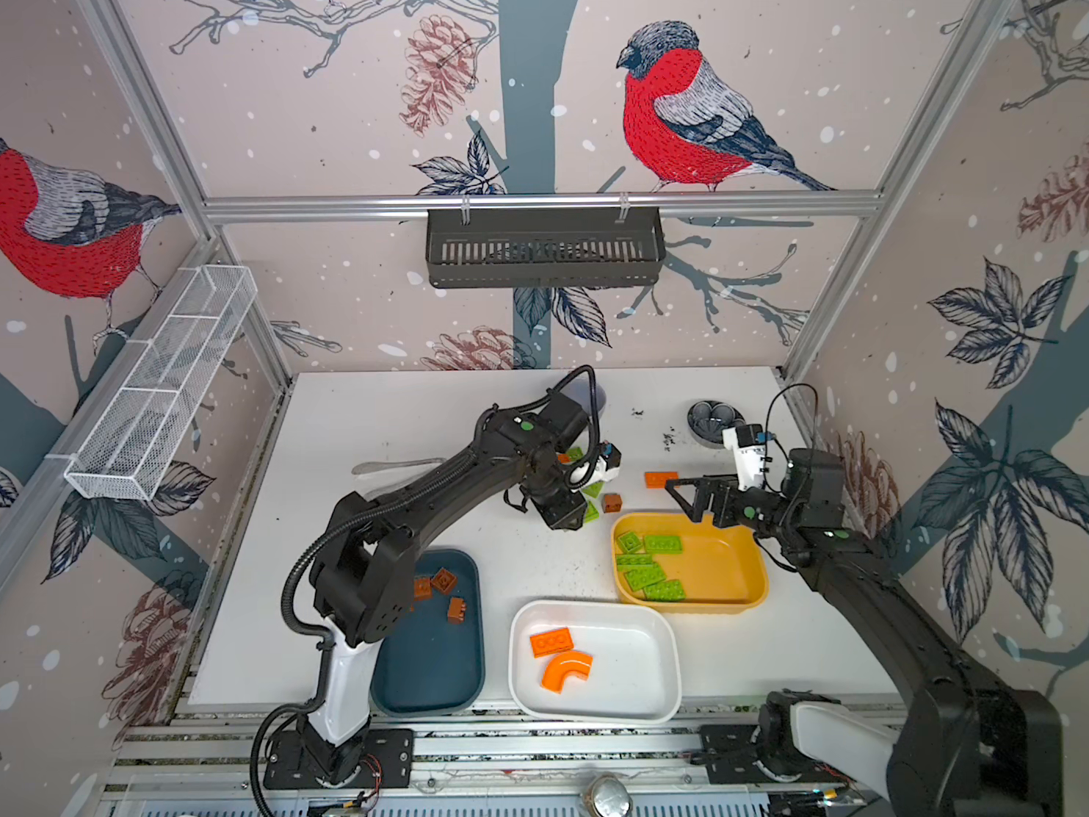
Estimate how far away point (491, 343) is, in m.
1.245
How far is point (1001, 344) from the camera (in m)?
0.723
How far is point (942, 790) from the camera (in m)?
0.401
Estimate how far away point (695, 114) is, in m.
0.887
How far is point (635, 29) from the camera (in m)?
0.800
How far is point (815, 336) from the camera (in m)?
1.195
